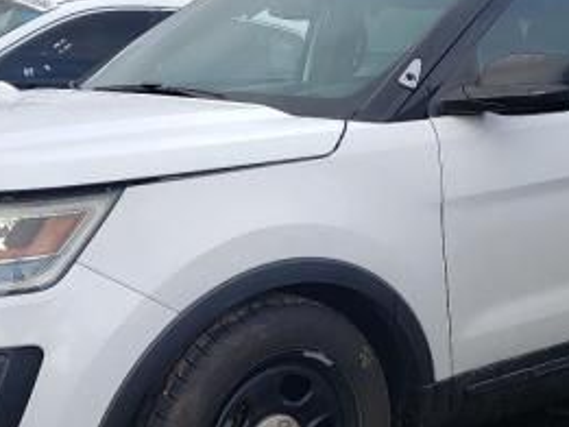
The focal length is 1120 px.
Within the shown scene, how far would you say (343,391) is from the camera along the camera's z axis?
295cm

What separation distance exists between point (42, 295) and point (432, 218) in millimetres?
1135

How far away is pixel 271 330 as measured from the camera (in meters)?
2.75

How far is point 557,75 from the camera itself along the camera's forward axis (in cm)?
300

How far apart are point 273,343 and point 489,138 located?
0.93 m

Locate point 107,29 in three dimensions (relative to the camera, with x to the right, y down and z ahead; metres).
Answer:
(-0.98, -1.02, 6.32)

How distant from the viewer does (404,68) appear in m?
3.18

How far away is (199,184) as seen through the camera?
2.69m

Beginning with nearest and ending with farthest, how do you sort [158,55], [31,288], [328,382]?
[31,288]
[328,382]
[158,55]

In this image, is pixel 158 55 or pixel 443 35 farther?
pixel 158 55

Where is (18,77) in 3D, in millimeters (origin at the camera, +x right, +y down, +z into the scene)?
(-1385, -705, 5931)

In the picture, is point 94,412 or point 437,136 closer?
point 94,412

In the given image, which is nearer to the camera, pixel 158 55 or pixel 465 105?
pixel 465 105

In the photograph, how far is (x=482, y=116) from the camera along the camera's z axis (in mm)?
3194

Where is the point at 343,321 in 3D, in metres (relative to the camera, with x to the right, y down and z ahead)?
(0.16, 0.28, 2.94)

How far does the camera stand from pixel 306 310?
285 cm

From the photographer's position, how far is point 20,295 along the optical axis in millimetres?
2428

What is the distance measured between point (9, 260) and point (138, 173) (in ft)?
1.17

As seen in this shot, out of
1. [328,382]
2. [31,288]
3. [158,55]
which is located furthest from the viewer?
[158,55]

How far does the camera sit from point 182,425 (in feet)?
8.53

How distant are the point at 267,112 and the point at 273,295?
52 centimetres

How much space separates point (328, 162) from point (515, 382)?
98 cm

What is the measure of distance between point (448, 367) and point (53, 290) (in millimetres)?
1237
